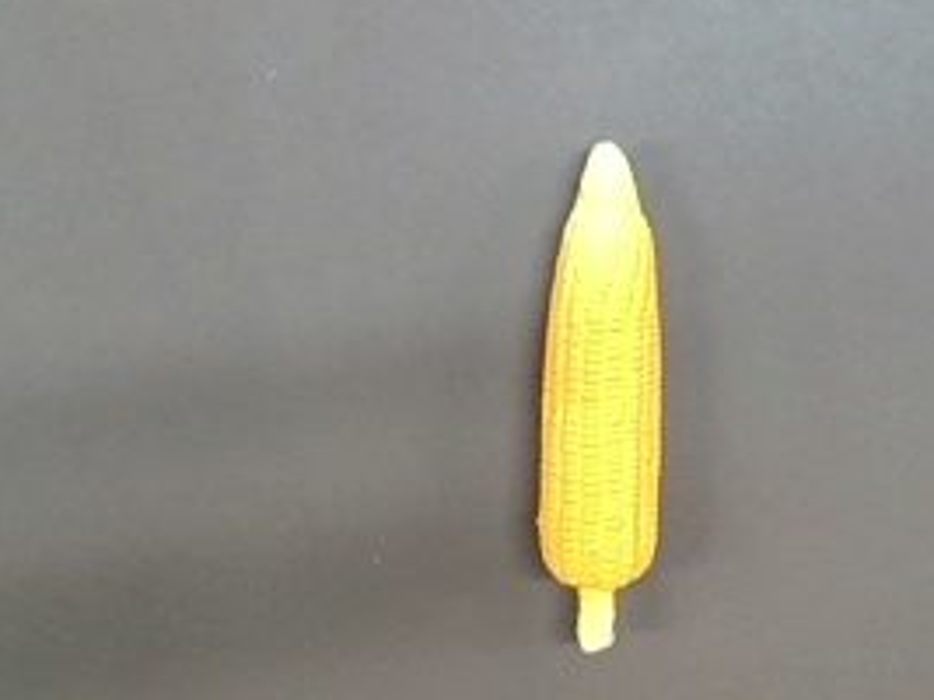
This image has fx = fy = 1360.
gripper aperture needed for the corn @ (599, 372)? Report lengths in inches. Leave out the unit.
Answer: 1.8
How far is the corn @ (599, 372) from where the picture was taken? Report lengths in inches. Leave out the unit.
Answer: 21.5
Can you estimate how long the corn @ (599, 372) is? Report lengths in inches. Leave out the unit.
Answer: 8.4
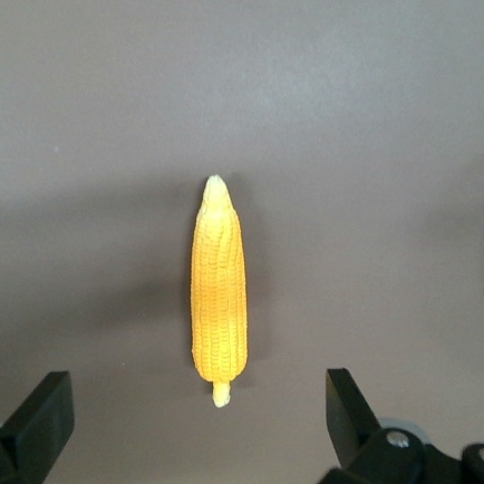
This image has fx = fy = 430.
How far is the corn @ (218, 250) from where the picture was taken? Report lengths in inches. Leave out the unit.
Answer: 14.3
